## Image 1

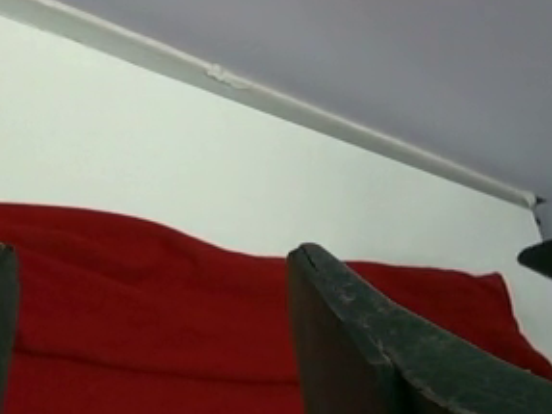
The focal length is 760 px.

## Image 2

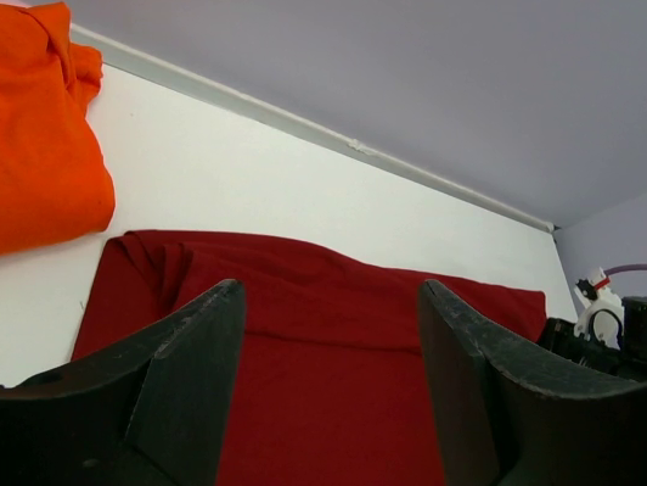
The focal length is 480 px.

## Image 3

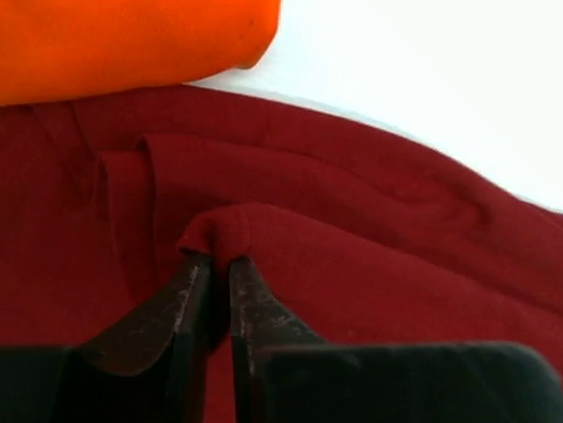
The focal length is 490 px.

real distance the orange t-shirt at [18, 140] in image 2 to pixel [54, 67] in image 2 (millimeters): 65
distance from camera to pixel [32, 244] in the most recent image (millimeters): 193
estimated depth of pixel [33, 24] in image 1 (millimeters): 558
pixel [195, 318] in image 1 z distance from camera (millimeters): 518
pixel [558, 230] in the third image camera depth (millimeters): 272
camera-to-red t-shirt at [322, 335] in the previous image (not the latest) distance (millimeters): 477
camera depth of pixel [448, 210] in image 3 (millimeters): 253
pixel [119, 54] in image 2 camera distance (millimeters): 494
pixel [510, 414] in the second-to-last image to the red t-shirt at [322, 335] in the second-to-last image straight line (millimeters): 421
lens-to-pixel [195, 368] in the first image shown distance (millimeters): 505
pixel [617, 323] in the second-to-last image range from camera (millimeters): 497
